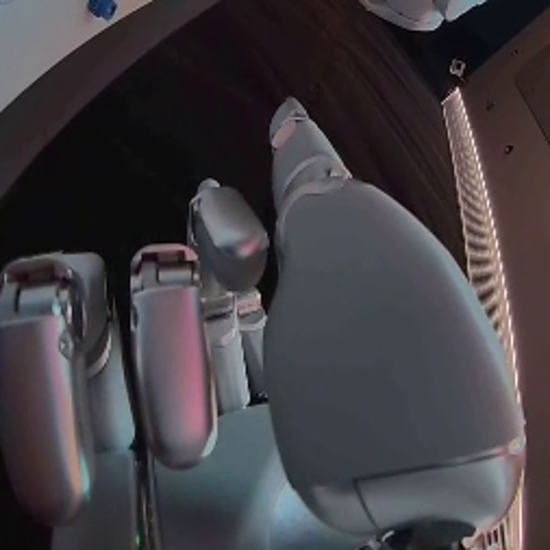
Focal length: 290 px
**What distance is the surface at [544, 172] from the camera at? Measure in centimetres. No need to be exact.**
127 centimetres from the camera.

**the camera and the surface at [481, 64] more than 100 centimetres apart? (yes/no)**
Yes.

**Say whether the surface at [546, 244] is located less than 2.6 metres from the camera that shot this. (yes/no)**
Yes.

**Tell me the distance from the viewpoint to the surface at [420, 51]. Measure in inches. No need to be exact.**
That's 91 inches.

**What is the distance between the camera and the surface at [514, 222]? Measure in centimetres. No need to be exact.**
Depth: 136 centimetres.

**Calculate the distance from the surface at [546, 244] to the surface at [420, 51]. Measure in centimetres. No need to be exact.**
It comes to 206 centimetres.

